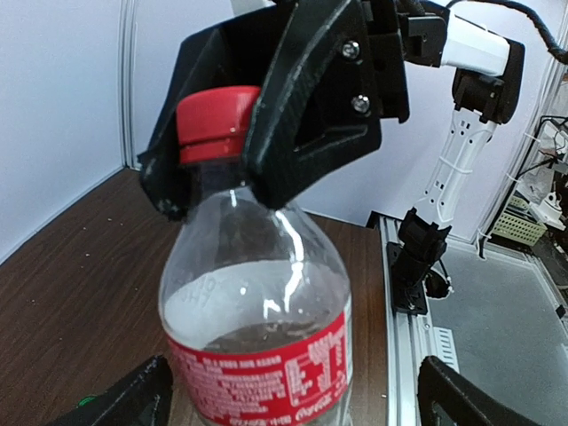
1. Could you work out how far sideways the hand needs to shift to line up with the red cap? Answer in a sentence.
With respect to the gripper tips, the lateral displacement of the red cap is 2.0cm left.
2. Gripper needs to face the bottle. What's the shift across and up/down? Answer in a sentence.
To aim the arm at the bottle, jog it 0.9cm left and 4.4cm up.
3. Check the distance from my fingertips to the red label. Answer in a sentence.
The red label is located 2.9cm from the end effector's fingertips.
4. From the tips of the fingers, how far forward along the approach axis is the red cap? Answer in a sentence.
Measured along the approach axis, the fingertips are short of the red cap by 0.9cm.
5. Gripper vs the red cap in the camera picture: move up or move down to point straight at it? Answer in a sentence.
As shown by the wrist cam, the gripper reaches the red cap in aim by moving up.
